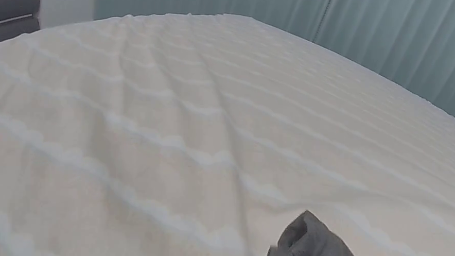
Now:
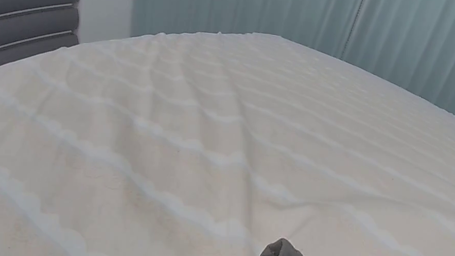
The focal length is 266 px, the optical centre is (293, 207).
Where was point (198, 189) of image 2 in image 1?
[186, 194]
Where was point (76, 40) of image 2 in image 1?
[37, 25]
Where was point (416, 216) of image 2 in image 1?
[404, 211]
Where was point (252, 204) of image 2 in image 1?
[245, 208]
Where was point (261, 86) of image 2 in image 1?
[238, 73]
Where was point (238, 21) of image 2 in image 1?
[207, 2]
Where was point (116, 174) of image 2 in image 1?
[93, 181]
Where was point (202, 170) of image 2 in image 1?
[186, 172]
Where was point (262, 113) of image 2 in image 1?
[243, 104]
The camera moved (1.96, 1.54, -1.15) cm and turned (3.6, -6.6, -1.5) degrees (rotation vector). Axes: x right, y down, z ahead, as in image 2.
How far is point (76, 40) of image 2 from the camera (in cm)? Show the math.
Same point in image 1: (37, 25)
Lens distortion: too large to triangulate
Depth ~ 130.4 cm
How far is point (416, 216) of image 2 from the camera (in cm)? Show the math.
Same point in image 1: (404, 211)
Lens distortion: too large to triangulate
Depth ~ 28.8 cm
